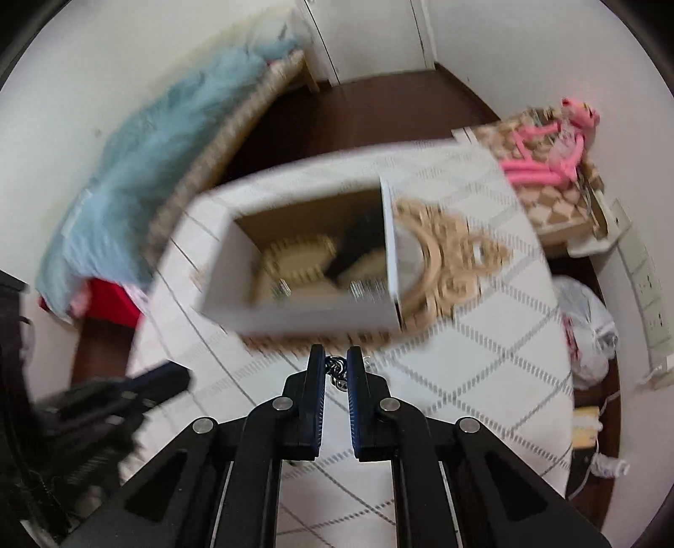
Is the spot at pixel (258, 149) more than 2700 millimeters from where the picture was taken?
no
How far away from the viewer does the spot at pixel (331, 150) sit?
1200 millimeters
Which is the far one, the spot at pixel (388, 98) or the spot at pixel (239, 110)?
the spot at pixel (388, 98)
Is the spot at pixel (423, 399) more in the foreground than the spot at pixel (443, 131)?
yes
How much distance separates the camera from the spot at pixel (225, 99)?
686 millimeters
